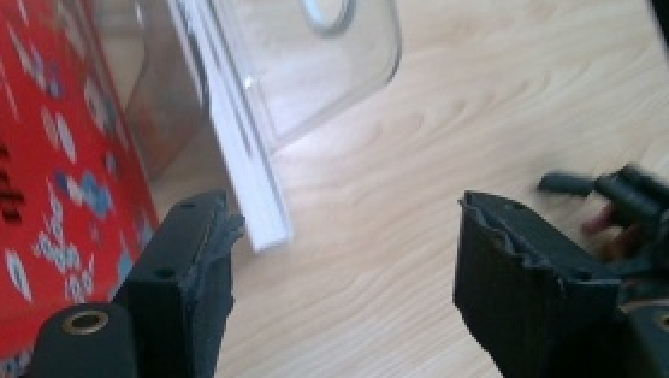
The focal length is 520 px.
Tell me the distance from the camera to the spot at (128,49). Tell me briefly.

It's roughly 31 cm from the lens.

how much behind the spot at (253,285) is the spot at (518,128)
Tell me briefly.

16 cm.

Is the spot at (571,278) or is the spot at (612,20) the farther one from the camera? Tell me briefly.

The spot at (612,20) is deeper.

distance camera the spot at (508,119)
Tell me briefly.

Around 47 cm.

